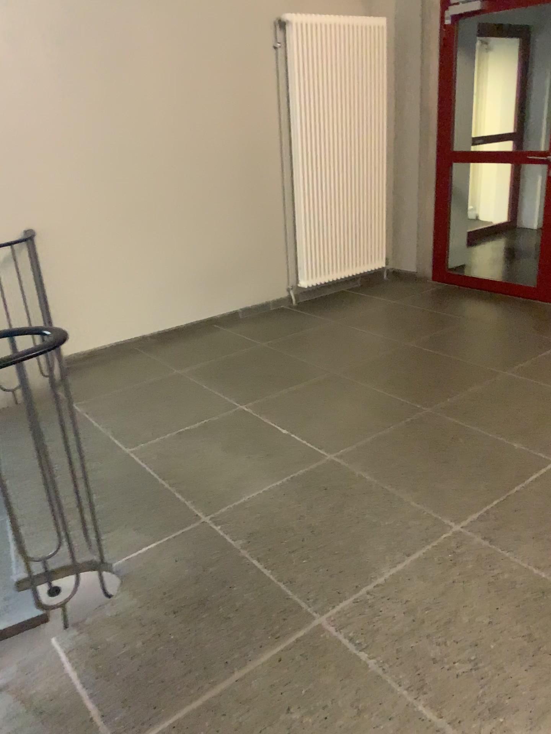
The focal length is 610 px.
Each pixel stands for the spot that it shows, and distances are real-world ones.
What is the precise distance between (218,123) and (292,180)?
76 centimetres

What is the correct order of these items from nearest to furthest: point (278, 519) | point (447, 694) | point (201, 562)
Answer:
point (447, 694), point (201, 562), point (278, 519)

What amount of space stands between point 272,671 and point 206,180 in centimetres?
350

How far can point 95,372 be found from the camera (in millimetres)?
3943

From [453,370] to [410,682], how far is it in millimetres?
2215

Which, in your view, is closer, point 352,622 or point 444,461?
point 352,622

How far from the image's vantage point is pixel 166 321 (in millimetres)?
4516

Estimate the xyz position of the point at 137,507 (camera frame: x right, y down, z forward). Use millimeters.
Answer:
(-562, 612, 2504)

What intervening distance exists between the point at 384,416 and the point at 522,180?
8.78 ft

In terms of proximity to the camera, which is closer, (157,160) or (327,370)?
(327,370)

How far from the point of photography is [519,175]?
4730 mm

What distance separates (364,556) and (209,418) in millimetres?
1316

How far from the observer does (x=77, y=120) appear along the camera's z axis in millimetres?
3752

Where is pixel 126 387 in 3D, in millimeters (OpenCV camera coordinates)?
(-895, 170, 3682)

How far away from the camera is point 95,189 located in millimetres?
3936

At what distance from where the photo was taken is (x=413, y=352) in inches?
153

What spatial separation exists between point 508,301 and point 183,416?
2.88 m

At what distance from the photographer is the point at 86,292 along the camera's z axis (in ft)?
13.4

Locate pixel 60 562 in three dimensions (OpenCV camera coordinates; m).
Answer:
(-0.80, 0.76, 2.28)

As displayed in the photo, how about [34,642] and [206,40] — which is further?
[206,40]

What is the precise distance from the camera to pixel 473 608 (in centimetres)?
188

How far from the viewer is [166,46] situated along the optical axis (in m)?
3.96

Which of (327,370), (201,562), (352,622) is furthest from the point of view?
(327,370)
